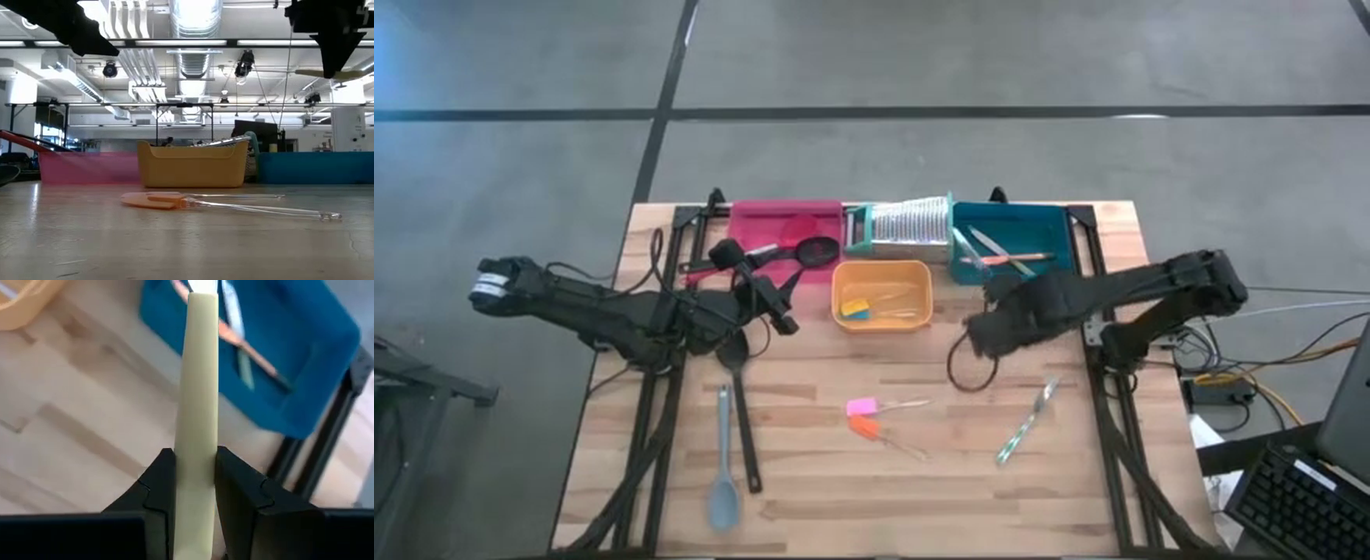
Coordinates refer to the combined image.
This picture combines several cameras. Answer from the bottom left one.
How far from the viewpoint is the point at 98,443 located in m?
0.272

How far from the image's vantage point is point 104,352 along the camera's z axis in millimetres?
279

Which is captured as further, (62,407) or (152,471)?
(62,407)

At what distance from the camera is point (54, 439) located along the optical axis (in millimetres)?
255

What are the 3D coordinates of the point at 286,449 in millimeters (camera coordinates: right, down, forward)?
(137, 40, 359)

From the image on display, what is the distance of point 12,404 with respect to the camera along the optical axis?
241 mm

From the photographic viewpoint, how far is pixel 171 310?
25.2cm

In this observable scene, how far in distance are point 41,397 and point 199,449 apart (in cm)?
21.8

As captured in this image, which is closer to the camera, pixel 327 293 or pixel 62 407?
pixel 62 407

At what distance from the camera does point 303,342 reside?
39.5cm

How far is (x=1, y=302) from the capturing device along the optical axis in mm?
237

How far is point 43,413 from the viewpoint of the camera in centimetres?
25.2

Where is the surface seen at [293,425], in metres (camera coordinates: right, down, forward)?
(0.136, 0.007, 0.329)

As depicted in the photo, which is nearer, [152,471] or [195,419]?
[152,471]

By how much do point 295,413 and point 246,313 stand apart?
0.152 meters

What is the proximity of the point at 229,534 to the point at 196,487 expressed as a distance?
24 millimetres

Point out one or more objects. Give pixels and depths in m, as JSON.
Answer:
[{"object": "yellow-handled knife", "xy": [198, 396], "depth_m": 0.104}]

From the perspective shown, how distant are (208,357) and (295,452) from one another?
0.974ft
